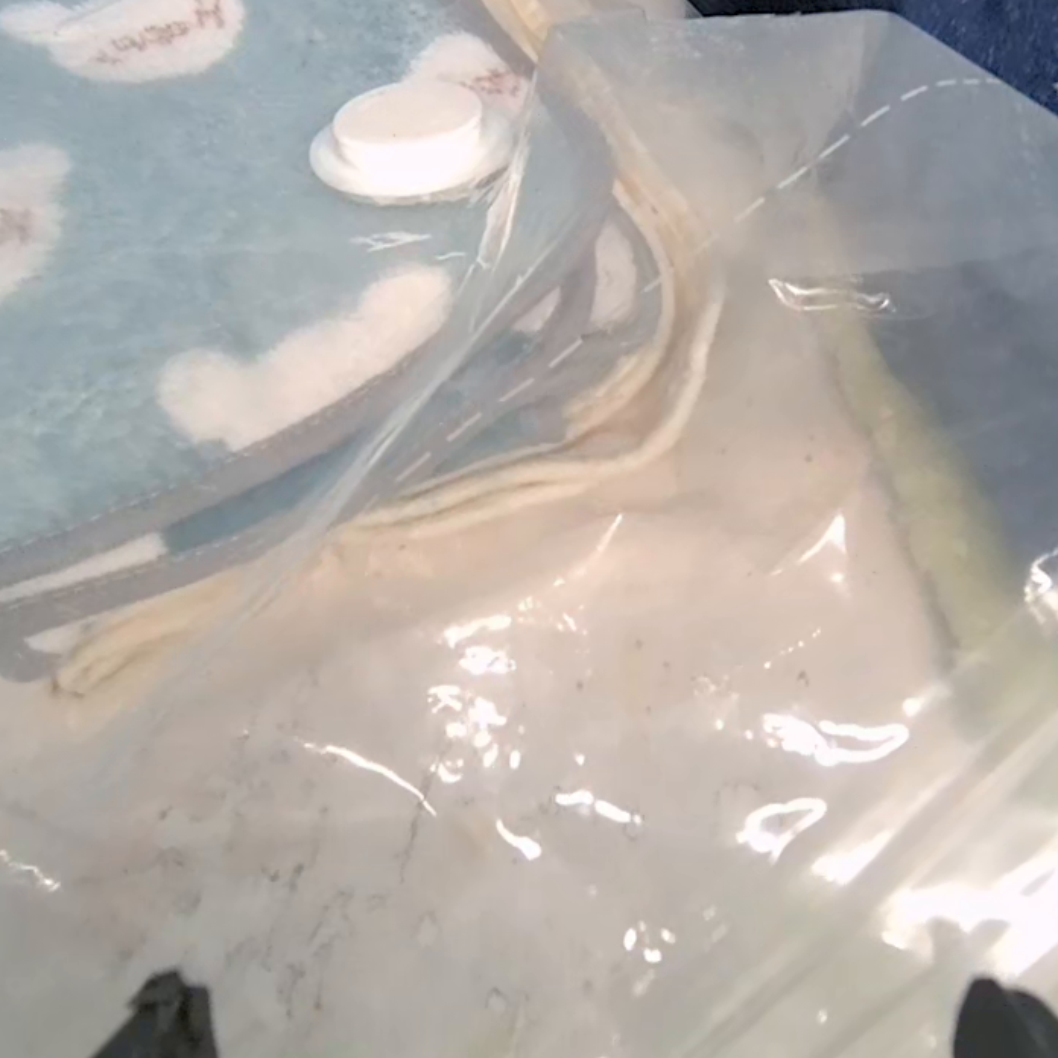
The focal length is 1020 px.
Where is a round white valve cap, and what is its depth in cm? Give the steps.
Location: (417, 140)
Edges: (311, 163), (507, 119)
Size in pixels = sqrt((507 - 311)^2 + (163 - 119)^2) = 201 px
Physical size ≈ 5.6 cm
Depth = focal length * physical size / size in pixels = 1020 * 5.6 / 201 = 28.4 cm
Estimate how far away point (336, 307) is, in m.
0.265
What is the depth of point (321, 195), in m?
0.279
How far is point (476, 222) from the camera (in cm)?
28.2
